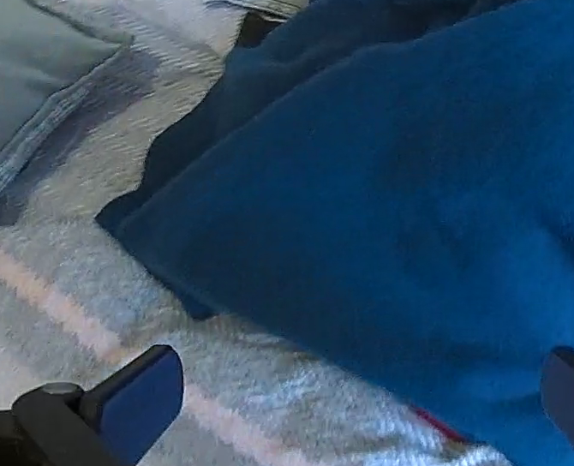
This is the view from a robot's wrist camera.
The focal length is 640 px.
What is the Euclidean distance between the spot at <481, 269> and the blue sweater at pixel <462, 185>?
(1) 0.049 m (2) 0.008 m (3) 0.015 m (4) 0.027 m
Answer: 1
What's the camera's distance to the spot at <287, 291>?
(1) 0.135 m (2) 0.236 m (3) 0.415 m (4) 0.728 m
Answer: 3
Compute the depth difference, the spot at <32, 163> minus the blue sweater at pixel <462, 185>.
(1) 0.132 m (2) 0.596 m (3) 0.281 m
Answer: 3
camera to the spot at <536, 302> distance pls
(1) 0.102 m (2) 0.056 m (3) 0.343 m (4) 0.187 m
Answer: 3
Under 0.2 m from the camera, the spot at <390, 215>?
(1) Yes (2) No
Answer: 2
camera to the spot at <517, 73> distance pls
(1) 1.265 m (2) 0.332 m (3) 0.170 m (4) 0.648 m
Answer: 2
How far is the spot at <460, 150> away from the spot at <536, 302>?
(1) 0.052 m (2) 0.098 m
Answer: 2
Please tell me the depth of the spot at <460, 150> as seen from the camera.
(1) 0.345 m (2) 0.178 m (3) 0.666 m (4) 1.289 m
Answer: 1
